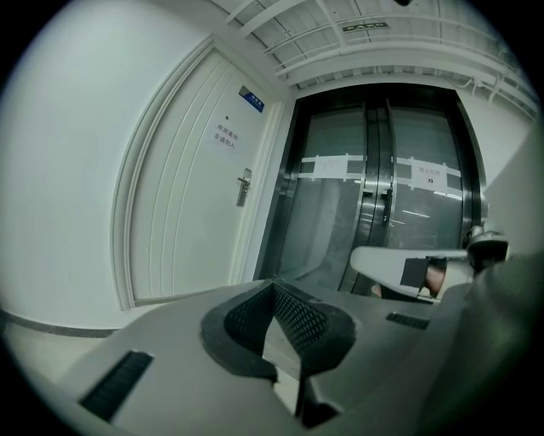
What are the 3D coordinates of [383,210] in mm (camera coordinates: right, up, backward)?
(870, 41, -815)

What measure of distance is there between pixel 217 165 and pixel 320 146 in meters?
1.08

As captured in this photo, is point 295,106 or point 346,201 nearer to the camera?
point 346,201

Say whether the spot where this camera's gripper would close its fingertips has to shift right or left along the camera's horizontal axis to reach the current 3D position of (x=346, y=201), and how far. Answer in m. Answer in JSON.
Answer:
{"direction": "right", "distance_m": 0.645}

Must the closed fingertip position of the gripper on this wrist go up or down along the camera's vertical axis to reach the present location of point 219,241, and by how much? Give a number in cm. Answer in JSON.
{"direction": "down", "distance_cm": 16.3}

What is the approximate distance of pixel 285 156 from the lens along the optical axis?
1376mm

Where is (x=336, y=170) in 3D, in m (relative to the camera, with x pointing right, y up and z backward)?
(0.619, 0.437, -1.128)

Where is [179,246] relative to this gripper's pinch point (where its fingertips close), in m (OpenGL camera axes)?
(-0.671, -0.166, -0.685)

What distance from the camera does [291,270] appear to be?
50.00 inches

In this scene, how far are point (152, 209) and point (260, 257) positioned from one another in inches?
42.05

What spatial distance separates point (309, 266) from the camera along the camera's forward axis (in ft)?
3.79

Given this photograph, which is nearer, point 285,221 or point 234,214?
point 234,214

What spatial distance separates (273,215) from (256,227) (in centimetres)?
22.4

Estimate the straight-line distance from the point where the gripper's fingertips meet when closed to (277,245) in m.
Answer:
1.31

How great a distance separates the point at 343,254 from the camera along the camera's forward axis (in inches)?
38.50

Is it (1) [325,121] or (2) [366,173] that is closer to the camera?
(2) [366,173]

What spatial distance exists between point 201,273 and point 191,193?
65.7cm

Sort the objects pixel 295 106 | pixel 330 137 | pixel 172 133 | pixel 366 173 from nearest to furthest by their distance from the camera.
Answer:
pixel 172 133
pixel 366 173
pixel 330 137
pixel 295 106

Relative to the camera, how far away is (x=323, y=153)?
1234mm

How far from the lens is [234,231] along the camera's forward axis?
3.690 feet

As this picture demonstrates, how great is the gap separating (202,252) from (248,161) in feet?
2.88

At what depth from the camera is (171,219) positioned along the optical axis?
28.75 inches

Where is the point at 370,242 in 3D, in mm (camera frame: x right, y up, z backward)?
(768, -206, -853)

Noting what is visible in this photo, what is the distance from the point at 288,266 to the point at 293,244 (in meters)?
0.24

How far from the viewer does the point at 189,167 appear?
757mm

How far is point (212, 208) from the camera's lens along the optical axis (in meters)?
0.94

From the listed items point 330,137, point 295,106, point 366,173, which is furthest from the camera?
point 295,106
